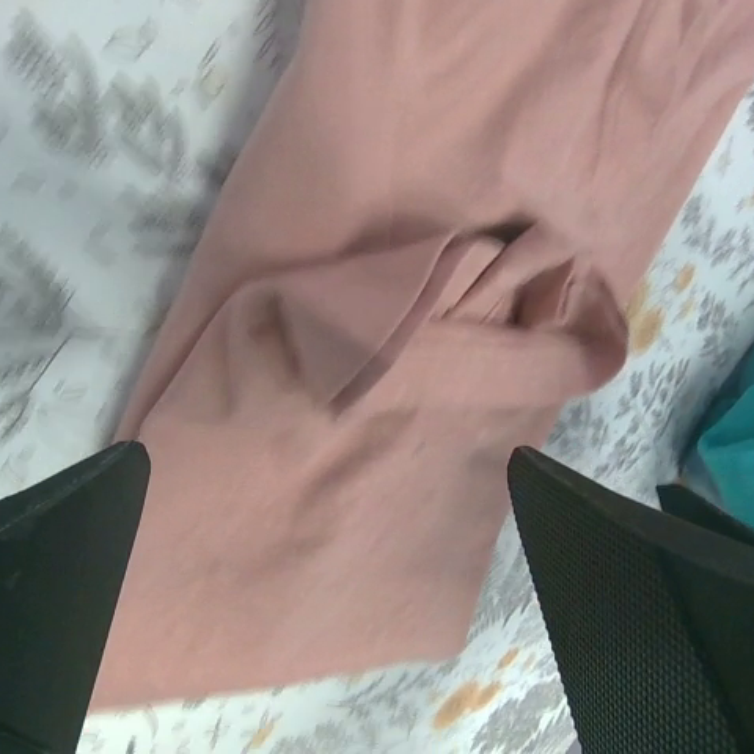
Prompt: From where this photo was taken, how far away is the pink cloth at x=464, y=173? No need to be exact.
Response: 9 inches.

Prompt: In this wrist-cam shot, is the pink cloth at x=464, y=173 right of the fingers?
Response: Yes.

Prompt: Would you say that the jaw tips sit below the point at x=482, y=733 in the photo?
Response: No.

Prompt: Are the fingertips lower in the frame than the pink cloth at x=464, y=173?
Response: Yes.

